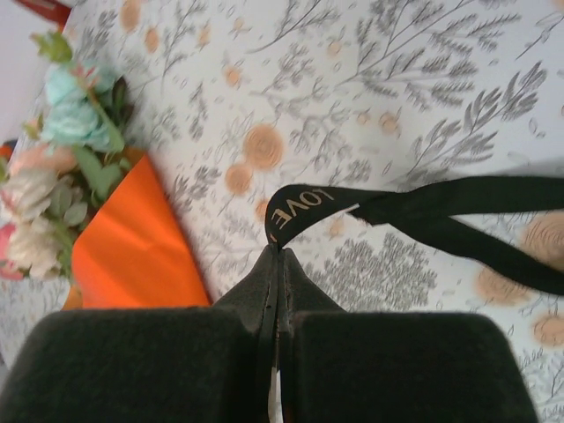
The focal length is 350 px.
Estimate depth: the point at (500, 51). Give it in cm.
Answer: roughly 20.0 centimetres
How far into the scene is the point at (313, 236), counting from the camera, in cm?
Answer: roughly 29.0 centimetres
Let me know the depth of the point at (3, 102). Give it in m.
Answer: roughly 0.461 metres
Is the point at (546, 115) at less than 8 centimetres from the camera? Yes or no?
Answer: no
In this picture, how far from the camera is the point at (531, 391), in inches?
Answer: roughly 9.0 inches
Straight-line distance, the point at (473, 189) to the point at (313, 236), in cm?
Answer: roughly 12.4 centimetres
